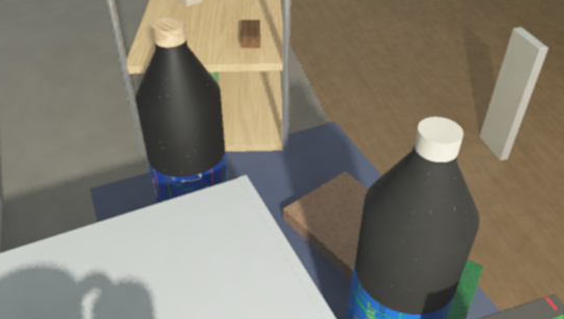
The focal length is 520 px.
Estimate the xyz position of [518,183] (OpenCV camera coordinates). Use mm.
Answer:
(895, 91, 1997)

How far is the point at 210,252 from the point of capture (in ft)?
1.42

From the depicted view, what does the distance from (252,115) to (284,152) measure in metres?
0.10

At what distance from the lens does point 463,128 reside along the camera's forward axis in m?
2.25

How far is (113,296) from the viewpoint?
0.40 meters

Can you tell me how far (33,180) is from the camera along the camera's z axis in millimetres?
773

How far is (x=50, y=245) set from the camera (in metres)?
0.44

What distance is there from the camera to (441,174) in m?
0.37

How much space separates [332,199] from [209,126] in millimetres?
251

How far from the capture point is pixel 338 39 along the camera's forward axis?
284.9 cm

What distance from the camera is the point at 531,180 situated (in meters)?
2.01

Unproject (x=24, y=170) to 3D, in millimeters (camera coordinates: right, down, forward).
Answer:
(-397, 17, 790)

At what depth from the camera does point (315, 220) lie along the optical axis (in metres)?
0.69

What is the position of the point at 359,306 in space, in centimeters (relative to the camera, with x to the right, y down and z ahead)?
(6.8, 12.9, 46.7)
